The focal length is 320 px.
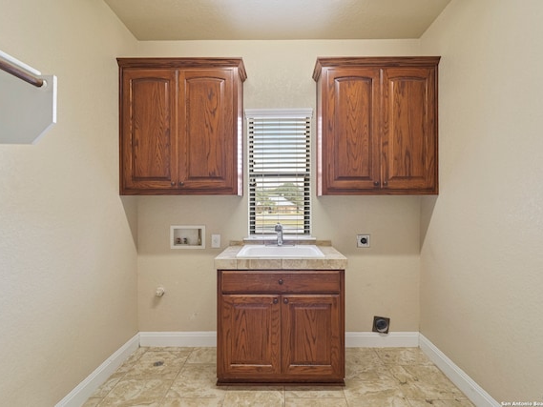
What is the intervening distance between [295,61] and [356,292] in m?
2.13

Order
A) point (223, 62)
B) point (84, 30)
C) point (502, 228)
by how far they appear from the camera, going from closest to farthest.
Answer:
point (502, 228) → point (84, 30) → point (223, 62)

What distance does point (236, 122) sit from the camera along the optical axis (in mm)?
2475

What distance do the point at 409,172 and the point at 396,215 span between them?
1.64 ft

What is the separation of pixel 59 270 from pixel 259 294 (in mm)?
1195

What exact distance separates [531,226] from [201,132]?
2.16 m

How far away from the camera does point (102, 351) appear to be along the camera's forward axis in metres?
2.27

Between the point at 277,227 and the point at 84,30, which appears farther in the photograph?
the point at 277,227

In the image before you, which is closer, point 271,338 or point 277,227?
point 271,338

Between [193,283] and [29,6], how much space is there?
2.18 meters

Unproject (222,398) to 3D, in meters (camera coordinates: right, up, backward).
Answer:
(-0.32, -1.27, -2.07)

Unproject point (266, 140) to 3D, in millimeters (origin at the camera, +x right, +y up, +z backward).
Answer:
(-41, 564, -2833)

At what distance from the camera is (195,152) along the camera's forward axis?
97.5 inches

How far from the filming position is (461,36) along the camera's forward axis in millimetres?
2134

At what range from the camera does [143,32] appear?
2.72 metres

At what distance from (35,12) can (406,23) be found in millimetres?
2510

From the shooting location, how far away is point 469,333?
2044mm

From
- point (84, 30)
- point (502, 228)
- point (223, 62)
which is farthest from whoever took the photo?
point (223, 62)

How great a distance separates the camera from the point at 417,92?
2.45m

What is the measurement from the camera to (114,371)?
2.40 meters

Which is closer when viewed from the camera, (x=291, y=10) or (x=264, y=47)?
(x=291, y=10)

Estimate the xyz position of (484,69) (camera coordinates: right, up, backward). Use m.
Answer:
(1.29, 0.81, -1.89)

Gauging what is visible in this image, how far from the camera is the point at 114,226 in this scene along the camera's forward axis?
2.45 meters
